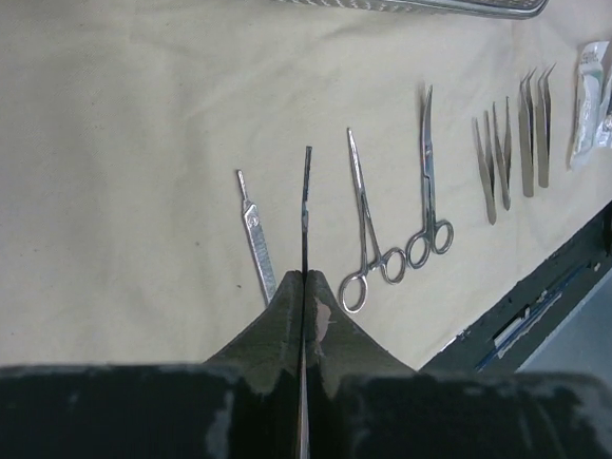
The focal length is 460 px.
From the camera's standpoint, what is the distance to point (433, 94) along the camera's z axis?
12.58 inches

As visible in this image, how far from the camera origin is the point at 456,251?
384mm

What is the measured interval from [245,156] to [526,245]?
336 millimetres

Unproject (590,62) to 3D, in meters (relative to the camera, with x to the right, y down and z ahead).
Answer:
(0.283, -0.166, 0.445)

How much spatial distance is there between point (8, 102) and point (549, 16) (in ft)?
1.34

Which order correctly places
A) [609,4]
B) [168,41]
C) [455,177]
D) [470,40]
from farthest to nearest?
[609,4]
[455,177]
[470,40]
[168,41]

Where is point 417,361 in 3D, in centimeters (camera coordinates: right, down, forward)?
(9.4, 11.2, 38.6)

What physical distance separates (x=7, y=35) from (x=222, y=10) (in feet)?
0.30

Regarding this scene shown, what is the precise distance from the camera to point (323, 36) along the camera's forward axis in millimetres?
252

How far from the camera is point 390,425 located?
0.03 meters

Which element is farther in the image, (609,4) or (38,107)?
(609,4)

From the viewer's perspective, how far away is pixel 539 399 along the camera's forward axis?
32 mm

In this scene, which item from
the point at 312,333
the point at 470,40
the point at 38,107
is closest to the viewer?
the point at 312,333

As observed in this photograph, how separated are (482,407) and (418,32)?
306 mm

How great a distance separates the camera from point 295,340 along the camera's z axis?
0.294 feet

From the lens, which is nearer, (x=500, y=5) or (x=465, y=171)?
(x=500, y=5)

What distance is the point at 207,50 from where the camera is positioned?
0.704 ft

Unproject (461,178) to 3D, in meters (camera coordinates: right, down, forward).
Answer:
(0.125, -0.041, 0.364)

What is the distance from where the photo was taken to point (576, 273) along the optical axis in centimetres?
56.0

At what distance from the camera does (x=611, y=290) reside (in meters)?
0.65

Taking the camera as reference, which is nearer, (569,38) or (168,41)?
(168,41)

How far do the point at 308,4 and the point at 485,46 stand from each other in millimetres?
170

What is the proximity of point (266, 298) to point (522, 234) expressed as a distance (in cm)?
29.7
